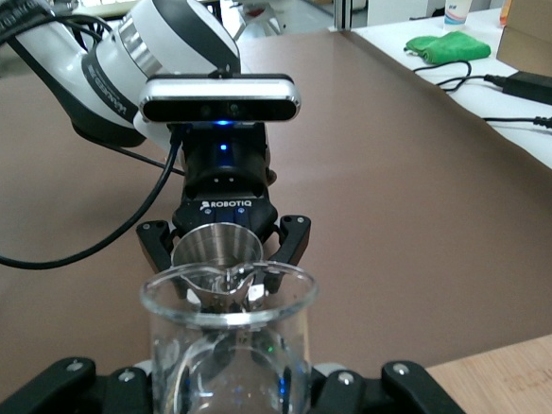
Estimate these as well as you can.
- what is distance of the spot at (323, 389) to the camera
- 10.5 centimetres.
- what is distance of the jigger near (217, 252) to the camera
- 19.9 centimetres.
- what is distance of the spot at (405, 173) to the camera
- 49.3 centimetres.
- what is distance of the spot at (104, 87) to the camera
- 30.7 centimetres.
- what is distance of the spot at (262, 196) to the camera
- 23.7 centimetres.
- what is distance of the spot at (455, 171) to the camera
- 48.8 centimetres.
